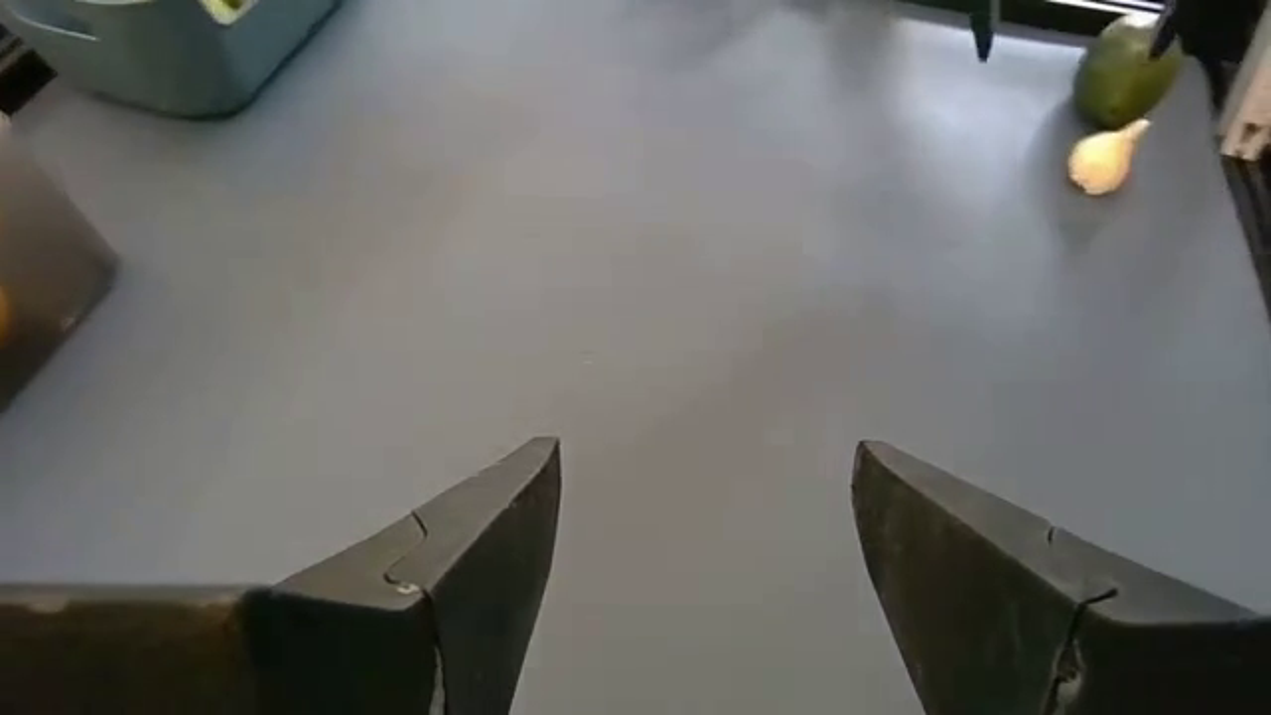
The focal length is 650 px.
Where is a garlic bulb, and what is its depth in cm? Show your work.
Location: (1101, 155)
Opposite edges: (1081, 140), (1130, 162)
Size in pixels = sqrt((1130 - 1081)^2 + (162 - 140)^2) = 54 px
True size: about 2.9 cm
Distance = focal length * true size / size in pixels = 650 * 2.9 / 54 = 34.9 cm
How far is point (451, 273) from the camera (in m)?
0.326
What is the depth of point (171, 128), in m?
0.371
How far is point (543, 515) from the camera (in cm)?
9.4
